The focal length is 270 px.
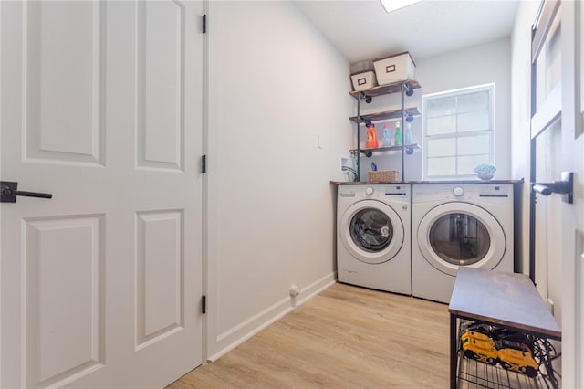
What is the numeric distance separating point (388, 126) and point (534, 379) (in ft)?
8.16

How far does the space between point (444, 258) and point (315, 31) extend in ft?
7.48

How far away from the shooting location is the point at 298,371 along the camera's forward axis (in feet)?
4.50

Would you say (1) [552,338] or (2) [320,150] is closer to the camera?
(1) [552,338]

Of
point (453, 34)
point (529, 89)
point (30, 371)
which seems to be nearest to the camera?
point (30, 371)

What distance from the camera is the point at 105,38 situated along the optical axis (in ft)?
3.42

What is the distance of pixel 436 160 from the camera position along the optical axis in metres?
3.05

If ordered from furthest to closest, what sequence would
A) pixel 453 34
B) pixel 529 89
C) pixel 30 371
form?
pixel 453 34 → pixel 529 89 → pixel 30 371

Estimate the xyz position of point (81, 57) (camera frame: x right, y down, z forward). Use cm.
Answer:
(-76, -49, 98)

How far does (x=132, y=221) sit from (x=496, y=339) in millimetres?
1603

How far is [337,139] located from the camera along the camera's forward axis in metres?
2.88

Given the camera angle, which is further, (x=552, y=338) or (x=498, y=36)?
(x=498, y=36)

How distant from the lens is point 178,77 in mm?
1316

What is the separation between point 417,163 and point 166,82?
264 cm

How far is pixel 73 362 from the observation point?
972mm

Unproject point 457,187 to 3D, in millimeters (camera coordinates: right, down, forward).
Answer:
(1315, -54, 2172)

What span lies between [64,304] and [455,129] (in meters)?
3.44

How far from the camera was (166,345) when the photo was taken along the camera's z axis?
4.13 feet

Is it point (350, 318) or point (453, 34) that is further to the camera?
point (453, 34)

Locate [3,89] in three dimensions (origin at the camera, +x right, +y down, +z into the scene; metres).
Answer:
(-0.87, -0.31, 0.82)

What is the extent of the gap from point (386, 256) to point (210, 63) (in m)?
2.03

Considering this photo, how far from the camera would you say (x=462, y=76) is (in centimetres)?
283

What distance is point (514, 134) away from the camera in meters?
2.35
